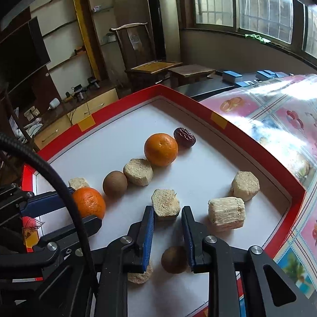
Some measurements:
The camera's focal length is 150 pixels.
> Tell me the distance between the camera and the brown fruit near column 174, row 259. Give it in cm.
8.6 cm.
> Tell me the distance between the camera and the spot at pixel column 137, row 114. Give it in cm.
22.9 cm.
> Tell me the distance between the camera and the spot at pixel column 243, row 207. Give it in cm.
9.7 cm.
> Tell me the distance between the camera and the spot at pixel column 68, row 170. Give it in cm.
17.8 cm.
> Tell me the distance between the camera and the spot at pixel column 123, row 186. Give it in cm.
13.2 cm.
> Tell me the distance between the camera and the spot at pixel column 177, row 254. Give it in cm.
8.8 cm.
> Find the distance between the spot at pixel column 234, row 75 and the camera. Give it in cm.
27.6 cm.
